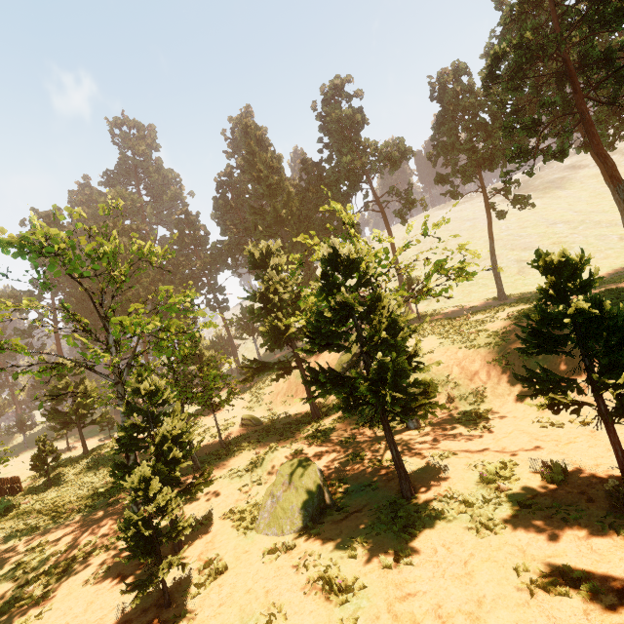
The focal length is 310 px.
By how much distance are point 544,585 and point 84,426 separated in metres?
33.2

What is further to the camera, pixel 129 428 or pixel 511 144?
pixel 511 144

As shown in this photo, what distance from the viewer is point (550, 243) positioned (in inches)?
1719

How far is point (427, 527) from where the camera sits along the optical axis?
841 centimetres

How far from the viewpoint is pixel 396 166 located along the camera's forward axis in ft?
117

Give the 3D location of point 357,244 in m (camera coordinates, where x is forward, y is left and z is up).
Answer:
(10.72, -1.56, 2.33)

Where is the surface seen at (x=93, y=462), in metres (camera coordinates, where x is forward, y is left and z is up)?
(24.23, 17.00, -11.70)

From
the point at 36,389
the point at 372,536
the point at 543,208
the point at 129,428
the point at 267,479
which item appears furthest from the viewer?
the point at 543,208

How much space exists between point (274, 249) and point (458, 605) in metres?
21.7

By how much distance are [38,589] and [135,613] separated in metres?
5.72

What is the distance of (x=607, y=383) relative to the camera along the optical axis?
7125mm

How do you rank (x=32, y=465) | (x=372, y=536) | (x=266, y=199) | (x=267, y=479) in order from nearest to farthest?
(x=372, y=536), (x=267, y=479), (x=32, y=465), (x=266, y=199)

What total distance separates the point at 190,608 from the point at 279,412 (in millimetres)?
20872

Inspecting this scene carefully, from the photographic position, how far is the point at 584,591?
5.58 meters

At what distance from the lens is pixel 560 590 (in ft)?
18.6

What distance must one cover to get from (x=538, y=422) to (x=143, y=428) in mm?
15453

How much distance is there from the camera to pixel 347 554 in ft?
27.2

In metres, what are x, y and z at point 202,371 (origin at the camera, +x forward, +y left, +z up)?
(34.47, 12.12, -6.62)

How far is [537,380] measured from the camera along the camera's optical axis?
825cm

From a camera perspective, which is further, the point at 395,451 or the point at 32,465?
the point at 32,465

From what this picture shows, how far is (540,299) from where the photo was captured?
807 cm

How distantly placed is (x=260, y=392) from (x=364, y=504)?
2311 cm

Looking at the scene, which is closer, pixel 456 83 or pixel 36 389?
pixel 456 83
